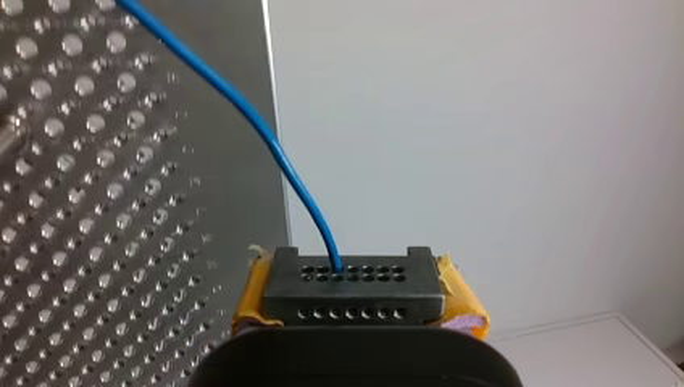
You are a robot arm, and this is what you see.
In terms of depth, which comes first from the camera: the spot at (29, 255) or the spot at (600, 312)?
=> spot at (29, 255)
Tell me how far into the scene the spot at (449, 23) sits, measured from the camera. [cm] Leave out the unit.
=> 88.6
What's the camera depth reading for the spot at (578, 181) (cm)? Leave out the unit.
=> 117.3
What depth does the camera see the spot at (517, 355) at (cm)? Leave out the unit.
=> 132.4
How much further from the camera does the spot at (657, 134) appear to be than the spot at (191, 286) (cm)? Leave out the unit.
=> 84.0
